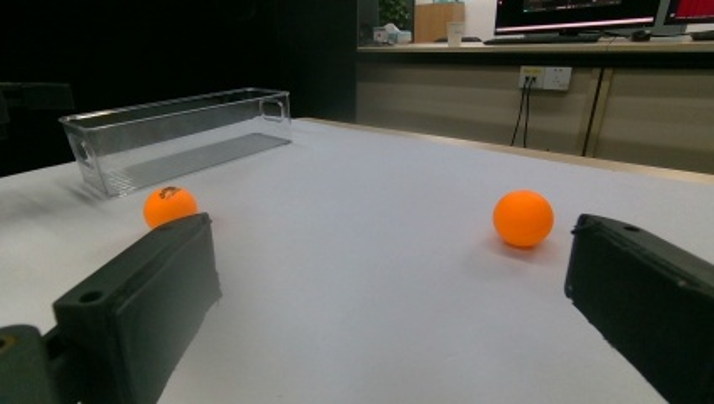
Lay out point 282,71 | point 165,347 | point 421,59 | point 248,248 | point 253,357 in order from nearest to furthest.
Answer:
point 165,347, point 253,357, point 248,248, point 282,71, point 421,59

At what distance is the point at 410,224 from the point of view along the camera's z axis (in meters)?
0.30

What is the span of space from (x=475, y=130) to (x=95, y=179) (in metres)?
1.50

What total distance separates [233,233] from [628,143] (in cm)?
147.1

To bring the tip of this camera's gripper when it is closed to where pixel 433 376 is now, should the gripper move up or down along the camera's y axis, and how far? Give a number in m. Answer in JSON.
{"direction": "down", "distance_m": 0.076}

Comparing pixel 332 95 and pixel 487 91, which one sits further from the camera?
pixel 487 91

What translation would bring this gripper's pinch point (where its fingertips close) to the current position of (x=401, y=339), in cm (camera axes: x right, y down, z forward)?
(1.5, 6.6, 8.1)

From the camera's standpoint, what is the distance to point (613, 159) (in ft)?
4.37

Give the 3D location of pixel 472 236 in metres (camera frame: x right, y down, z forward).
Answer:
(0.089, 0.027, 0.282)

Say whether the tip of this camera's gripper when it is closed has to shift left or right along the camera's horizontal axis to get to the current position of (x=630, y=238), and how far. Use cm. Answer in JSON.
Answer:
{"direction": "right", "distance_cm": 4.3}

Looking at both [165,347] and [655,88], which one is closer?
[165,347]

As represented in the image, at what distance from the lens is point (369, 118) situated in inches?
77.53

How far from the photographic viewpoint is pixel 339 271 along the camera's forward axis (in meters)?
0.25

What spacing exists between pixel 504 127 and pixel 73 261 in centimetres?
155.3

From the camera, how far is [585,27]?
146.8cm

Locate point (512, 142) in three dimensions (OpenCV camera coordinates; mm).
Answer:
(657, -249, 1533)

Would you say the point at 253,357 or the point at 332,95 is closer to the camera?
the point at 253,357

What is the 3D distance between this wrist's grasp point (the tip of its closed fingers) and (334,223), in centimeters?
20.3

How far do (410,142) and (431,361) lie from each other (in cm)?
38.0

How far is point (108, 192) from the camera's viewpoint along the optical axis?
14.70 inches

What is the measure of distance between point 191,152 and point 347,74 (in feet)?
3.30

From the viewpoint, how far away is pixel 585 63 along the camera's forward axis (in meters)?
1.28

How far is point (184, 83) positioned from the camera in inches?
34.69

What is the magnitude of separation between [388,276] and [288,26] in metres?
1.06

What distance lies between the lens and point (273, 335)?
20.0 cm

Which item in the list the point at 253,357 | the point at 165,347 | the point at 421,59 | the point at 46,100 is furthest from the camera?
the point at 421,59

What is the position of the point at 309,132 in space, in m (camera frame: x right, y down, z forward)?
(-0.077, -0.113, 0.596)
